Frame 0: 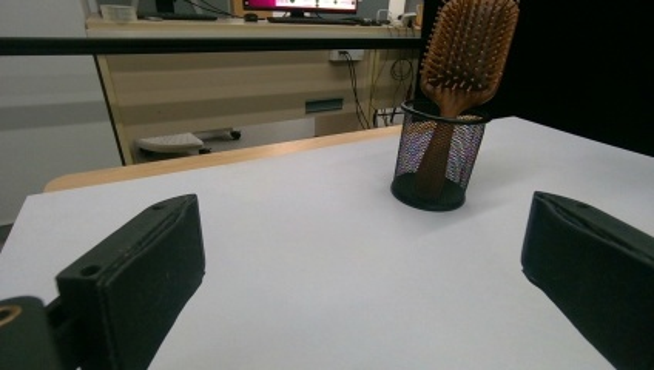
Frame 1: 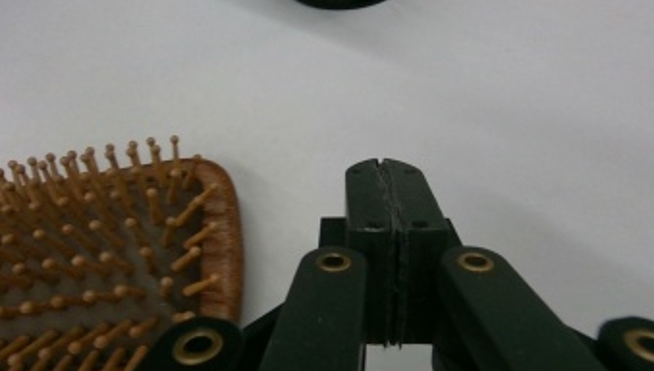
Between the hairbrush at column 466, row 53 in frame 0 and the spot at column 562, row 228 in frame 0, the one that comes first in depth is the spot at column 562, row 228 in frame 0.
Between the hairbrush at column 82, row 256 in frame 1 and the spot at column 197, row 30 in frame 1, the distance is 0.137 m.
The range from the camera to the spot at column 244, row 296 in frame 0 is 0.236 m.
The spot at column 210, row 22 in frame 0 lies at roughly 1.271 m from the camera.
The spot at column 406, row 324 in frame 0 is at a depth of 0.220 m.
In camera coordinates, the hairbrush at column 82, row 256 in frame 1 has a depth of 0.151 m.
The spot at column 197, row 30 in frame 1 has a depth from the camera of 0.231 m.
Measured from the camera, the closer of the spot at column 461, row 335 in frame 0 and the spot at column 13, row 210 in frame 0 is the spot at column 461, row 335 in frame 0.
